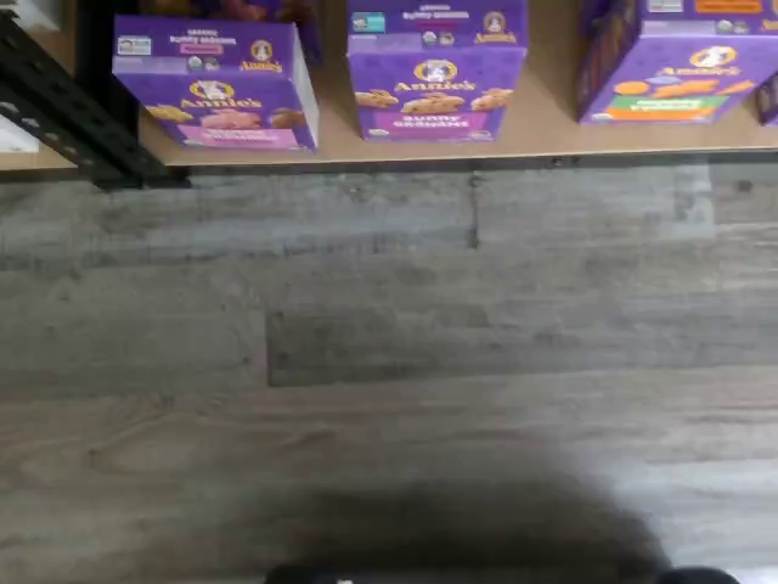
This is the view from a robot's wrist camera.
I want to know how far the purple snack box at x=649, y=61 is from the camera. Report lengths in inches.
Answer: 24.2
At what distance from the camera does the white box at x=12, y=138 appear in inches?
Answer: 28.2
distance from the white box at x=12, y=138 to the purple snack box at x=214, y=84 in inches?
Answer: 10.5
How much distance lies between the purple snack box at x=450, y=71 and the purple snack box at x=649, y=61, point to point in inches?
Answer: 6.6
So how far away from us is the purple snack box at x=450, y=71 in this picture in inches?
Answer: 23.5
